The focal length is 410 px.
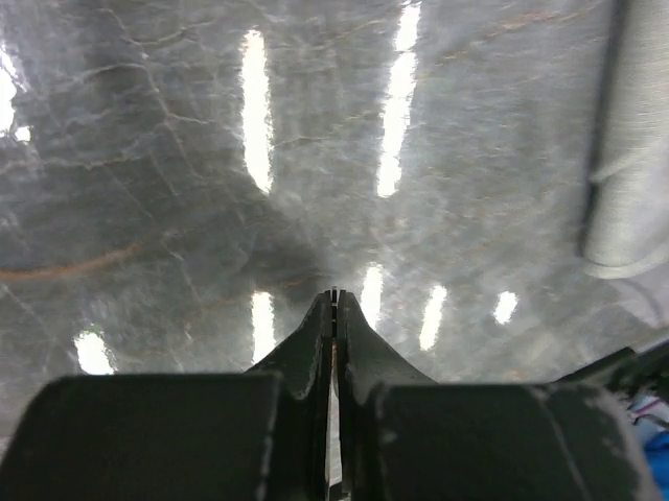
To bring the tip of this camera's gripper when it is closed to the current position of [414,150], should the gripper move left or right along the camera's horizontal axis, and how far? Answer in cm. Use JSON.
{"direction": "right", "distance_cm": 2.7}

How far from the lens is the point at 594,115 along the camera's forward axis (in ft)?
0.580

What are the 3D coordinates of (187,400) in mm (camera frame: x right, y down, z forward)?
(-12, 12, 33)

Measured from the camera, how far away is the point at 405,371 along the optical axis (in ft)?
0.272

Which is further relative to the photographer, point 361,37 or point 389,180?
point 389,180

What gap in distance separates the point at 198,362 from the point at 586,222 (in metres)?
0.204

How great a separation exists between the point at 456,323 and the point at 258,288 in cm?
11.6

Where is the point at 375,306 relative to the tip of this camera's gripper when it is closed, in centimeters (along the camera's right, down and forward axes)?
(1.7, 0.5, 2.6)

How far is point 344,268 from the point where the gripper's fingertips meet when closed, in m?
0.014

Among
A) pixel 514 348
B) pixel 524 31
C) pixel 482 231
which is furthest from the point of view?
pixel 514 348

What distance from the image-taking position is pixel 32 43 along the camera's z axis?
82mm

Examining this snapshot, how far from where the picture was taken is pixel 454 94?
5.39 inches

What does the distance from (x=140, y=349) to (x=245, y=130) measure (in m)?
0.078

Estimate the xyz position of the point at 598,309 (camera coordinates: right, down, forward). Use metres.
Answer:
(0.187, 0.042, 0.294)

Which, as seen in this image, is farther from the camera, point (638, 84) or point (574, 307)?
point (574, 307)

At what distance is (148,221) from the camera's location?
0.367 feet

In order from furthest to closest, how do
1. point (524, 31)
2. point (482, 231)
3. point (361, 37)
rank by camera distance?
point (482, 231) > point (524, 31) > point (361, 37)

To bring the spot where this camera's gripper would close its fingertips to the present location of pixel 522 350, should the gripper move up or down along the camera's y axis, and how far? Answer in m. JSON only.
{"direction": "down", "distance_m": 0.046}

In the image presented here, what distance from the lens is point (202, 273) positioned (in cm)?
12.8

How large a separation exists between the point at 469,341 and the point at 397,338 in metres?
0.058

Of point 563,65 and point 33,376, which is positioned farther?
point 563,65

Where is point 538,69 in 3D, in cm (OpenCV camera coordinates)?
(7.3, -6.7, 14.8)

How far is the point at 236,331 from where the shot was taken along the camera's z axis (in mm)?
147

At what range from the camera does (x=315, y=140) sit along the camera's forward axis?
0.401 feet

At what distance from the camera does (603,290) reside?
0.919 feet

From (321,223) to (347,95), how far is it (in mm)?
42

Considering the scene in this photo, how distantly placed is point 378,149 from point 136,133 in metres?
0.072
